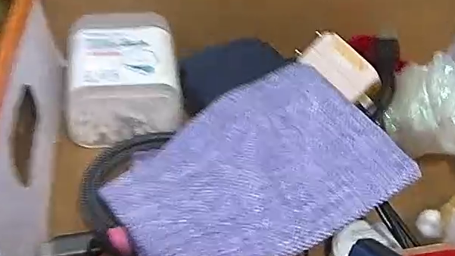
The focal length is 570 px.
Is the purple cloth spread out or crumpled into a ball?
Spread out
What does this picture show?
A jumble of items on a brown surface, with a purple ribbed cloth lying over black cables next to a clear plastic container and a white plug-like adapter.
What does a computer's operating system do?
It manages the computer's hardware and lets other programs run on it.
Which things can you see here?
A purple cloth, a clear plastic container with a label, black cables, a white adapter with metal prongs, a dark folded-looking item and some crinkly clear plastic.
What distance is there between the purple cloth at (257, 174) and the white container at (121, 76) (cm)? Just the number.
9.7
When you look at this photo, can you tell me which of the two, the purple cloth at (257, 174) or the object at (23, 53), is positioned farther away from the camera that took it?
object at (23, 53)
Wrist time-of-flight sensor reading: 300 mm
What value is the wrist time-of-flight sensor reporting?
The wrist time-of-flight sensor is reporting 300 mm.
